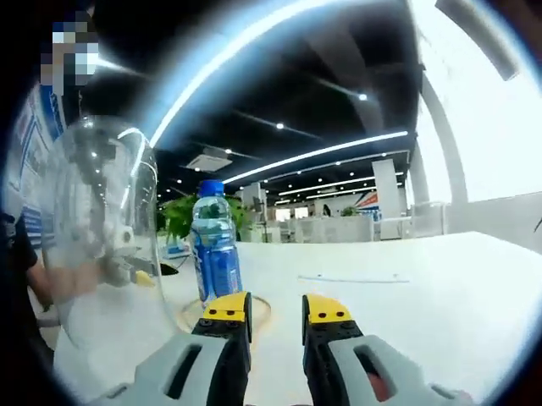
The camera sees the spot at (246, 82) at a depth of 2.12 m.
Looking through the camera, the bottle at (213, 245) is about 0.23 m away.
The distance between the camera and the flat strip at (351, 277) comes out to 0.40 m.
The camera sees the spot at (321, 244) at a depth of 1.03 m.
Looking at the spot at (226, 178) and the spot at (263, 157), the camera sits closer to the spot at (263, 157).
